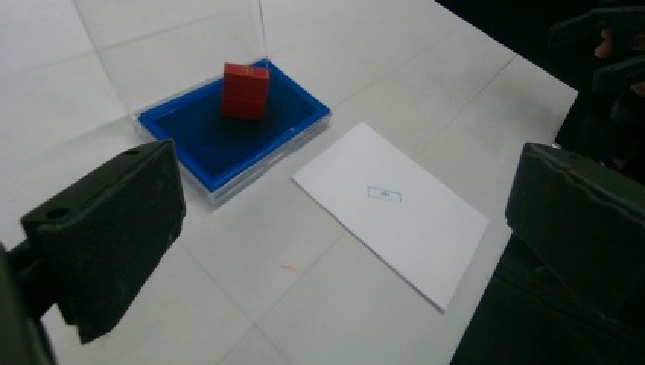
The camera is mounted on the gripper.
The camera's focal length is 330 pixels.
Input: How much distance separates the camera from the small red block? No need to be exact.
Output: 0.24 m
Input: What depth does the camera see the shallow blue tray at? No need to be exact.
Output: 0.24 m
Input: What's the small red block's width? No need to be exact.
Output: 0.03 m
